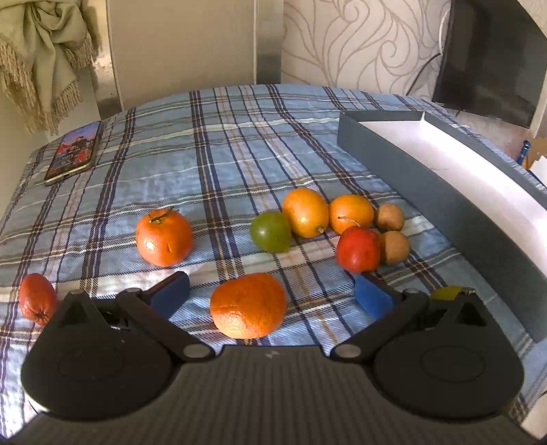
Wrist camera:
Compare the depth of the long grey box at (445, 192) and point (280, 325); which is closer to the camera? point (280, 325)
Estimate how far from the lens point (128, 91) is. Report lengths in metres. 0.408
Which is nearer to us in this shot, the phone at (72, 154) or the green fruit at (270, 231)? green fruit
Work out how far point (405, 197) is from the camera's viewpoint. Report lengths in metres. 0.216
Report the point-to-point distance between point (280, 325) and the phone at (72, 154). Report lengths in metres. 0.346
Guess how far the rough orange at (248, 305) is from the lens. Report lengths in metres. 0.116
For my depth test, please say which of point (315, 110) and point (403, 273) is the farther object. point (315, 110)
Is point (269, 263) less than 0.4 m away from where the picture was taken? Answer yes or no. yes
